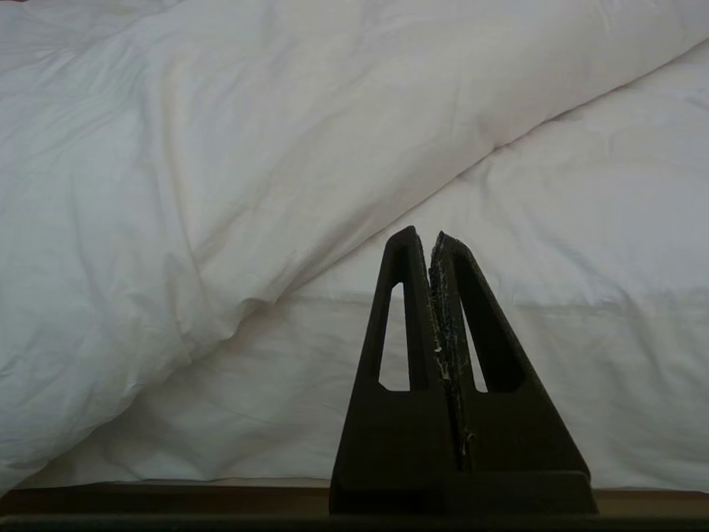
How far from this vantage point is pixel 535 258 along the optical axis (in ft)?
1.15

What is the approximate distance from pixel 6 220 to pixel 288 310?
0.616ft

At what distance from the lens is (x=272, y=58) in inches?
16.75

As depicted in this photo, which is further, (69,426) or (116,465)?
(116,465)

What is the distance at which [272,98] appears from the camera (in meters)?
0.38

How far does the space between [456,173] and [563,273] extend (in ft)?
0.41

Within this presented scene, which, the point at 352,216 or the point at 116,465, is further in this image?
the point at 116,465

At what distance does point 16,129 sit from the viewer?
35.7 cm

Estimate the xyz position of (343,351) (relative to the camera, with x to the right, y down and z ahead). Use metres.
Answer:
(-0.008, 0.067, 0.377)

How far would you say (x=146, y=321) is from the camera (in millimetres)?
321

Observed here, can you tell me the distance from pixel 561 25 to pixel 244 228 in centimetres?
36.7

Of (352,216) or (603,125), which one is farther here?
(603,125)

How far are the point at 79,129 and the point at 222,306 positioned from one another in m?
0.17

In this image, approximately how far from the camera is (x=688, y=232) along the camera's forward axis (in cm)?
35.0

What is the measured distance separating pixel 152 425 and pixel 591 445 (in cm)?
38.9

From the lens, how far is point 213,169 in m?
0.34

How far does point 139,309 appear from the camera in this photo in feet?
1.04

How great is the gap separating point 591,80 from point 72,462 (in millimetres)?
665

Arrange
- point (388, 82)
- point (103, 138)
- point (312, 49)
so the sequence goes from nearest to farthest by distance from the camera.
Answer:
point (103, 138)
point (388, 82)
point (312, 49)

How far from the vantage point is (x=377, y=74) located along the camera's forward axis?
0.39m

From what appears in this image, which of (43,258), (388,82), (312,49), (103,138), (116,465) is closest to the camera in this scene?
(43,258)

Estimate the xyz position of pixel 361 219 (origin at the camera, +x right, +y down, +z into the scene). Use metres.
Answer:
(0.005, -0.034, 0.347)

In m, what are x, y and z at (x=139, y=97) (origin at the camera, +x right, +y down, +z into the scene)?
(-0.163, -0.128, 0.377)
